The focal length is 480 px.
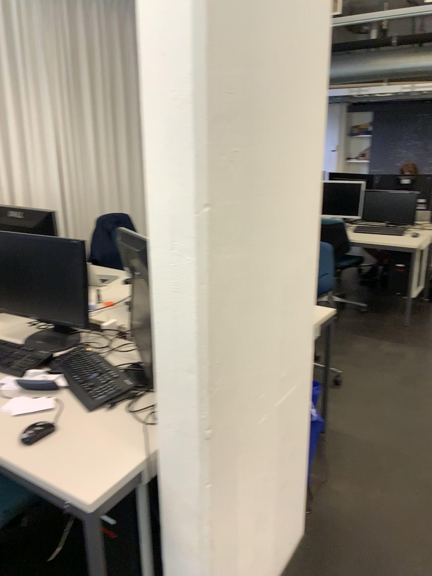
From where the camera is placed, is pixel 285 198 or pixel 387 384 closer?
pixel 285 198

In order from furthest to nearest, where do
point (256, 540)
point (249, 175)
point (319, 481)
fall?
1. point (319, 481)
2. point (256, 540)
3. point (249, 175)

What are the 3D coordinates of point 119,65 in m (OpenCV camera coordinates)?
(-0.90, -2.03, 4.49)

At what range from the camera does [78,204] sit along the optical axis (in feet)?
14.1

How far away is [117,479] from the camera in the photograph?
49.3 inches

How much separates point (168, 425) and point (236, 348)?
266 mm

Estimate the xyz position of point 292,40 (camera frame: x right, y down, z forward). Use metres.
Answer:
(0.21, -0.64, 1.27)

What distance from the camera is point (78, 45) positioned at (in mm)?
4051

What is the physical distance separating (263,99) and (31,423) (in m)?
1.17

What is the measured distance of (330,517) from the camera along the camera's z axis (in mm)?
2080

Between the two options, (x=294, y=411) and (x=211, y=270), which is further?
(x=294, y=411)

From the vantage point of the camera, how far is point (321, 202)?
4.88 m

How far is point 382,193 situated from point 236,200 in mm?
3968

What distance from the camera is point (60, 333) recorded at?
2152 mm

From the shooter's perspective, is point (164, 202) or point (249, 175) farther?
point (249, 175)

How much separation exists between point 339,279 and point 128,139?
98.6 inches

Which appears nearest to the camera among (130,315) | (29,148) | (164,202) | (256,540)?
(164,202)

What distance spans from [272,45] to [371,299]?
3.73 m

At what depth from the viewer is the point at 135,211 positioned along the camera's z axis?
496cm

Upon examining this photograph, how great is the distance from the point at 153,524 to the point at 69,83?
369 cm

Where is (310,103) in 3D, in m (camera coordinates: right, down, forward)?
(0.28, -0.53, 1.42)

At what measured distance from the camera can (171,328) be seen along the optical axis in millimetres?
1145

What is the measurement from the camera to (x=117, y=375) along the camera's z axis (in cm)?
174
